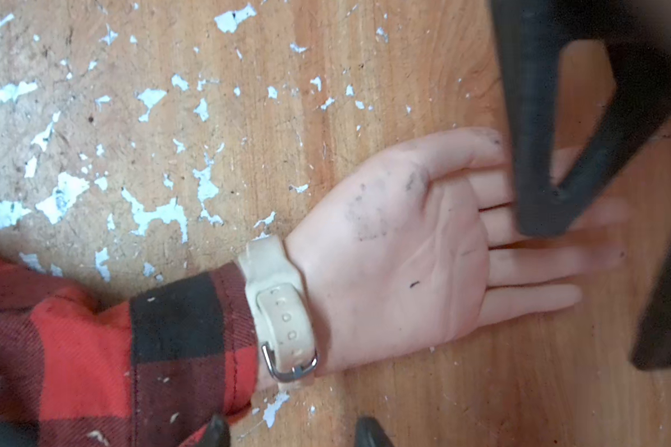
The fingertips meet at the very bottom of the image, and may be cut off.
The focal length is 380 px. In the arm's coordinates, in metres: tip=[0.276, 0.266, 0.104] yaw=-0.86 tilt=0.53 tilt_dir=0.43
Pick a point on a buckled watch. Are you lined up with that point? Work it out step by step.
Buckled watch: pixel (283, 306)
Going straight down, the gripper lands at: (276, 382)
Gap right in the image ≈ 0.002 m
Gap up in the image ≈ 0.026 m
Image right, in the arm's axes = (cos(yaw), sin(yaw)) = (cos(-0.86), sin(-0.86)) = (0.652, -0.758)
Image up, in the arm's axes = (-sin(yaw), cos(yaw)) = (0.758, 0.652)
Move = gap right * image right + gap up * image up = 0.002 * (0.652, -0.758) + 0.026 * (0.758, 0.652) = (0.021, 0.015) m
Goal = tip + move = (0.276, 0.266) + (0.021, 0.015) = (0.297, 0.281) m
Distance to move = sqrt(0.021^2 + 0.015^2) = 0.026 m
Lined up (within 0.02 m)? 0.026 >= 0.02, so no
